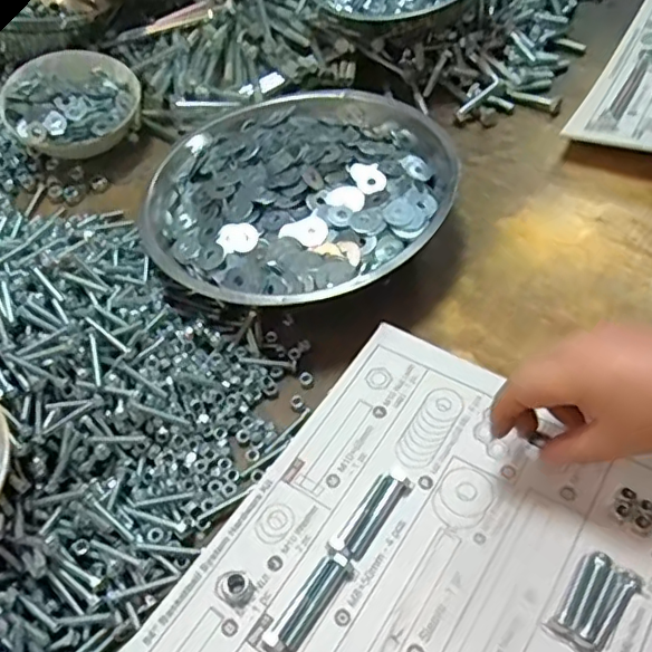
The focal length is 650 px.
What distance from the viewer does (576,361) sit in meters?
0.326

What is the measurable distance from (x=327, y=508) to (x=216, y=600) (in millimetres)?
82

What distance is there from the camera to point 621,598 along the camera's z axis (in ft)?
1.107

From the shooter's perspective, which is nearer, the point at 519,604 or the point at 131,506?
the point at 519,604

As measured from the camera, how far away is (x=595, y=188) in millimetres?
576

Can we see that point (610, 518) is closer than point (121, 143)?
Yes

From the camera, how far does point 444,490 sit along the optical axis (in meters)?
0.393

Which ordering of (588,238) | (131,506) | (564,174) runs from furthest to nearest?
1. (564,174)
2. (588,238)
3. (131,506)

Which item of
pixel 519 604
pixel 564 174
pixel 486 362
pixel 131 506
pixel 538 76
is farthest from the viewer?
pixel 538 76

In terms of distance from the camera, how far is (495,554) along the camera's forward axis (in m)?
0.365

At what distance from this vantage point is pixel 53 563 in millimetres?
393

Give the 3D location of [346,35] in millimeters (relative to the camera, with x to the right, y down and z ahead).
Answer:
(23, -327, 734)

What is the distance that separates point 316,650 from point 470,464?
0.138m

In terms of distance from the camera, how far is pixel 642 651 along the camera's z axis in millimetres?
325

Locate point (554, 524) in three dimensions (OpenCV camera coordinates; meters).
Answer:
(0.129, 0.112, 0.372)

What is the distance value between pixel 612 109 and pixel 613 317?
0.697 ft

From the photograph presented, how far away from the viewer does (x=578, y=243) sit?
536 millimetres

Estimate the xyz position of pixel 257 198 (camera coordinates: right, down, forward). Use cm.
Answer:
(-5.6, -10.4, 53.0)

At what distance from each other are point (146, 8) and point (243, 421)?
651 millimetres

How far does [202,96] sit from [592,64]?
0.426 metres

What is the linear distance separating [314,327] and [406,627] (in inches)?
9.16

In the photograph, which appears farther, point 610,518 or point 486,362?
point 486,362

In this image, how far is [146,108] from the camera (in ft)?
2.393
